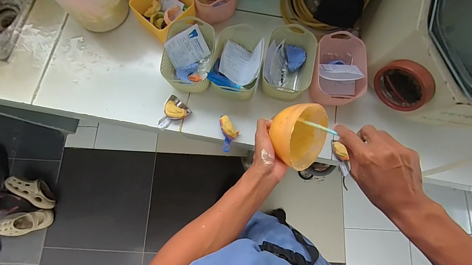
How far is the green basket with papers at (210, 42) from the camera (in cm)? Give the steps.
Edge pixels: (187, 16), (187, 92)
Real size ≈ 19.7 cm
Apparent size = 92 - 16 = 76 px
Focal length ≈ 210 px
Depth = focal length · real size / apparent size = 210 · 19.7 / 76 = 54.4 cm
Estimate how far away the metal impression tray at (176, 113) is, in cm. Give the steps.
Edge pixels: (182, 102), (159, 128)
Real size ≈ 9.1 cm
Apparent size = √((182 - 159)² + (128 - 102)²) = 35 px
Depth = focal length · real size / apparent size = 210 · 9.1 / 35 = 54.6 cm
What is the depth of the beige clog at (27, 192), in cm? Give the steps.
Edge pixels: (7, 177), (55, 205)
Real size ≈ 32.8 cm
Apparent size = √((55 - 7)² + (205 - 177)²) = 56 px
Depth = focal length · real size / apparent size = 210 · 32.8 / 56 = 123.0 cm
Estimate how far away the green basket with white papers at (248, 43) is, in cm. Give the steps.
Edge pixels: (244, 23), (231, 98)
Real size ≈ 19.4 cm
Apparent size = √((244 - 231)² + (98 - 23)²) = 76 px
Depth = focal length · real size / apparent size = 210 · 19.4 / 76 = 53.6 cm
